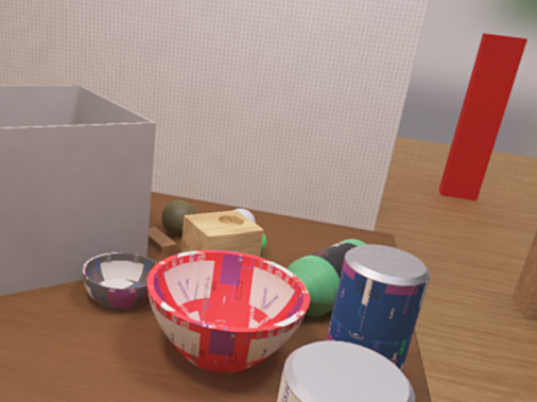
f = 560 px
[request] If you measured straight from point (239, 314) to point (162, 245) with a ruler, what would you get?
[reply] Around 0.17 meters
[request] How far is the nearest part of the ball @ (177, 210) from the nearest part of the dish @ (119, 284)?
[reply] Around 0.12 meters
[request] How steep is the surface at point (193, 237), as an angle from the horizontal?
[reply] Around 90°
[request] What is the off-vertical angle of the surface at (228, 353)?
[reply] Around 26°
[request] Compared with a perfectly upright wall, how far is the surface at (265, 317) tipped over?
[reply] Around 34°
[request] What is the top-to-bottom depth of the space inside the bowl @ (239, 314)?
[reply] Around 0.06 meters
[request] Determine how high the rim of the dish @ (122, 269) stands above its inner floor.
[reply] Around 0.03 meters
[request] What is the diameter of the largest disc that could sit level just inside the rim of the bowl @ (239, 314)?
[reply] Around 0.13 meters
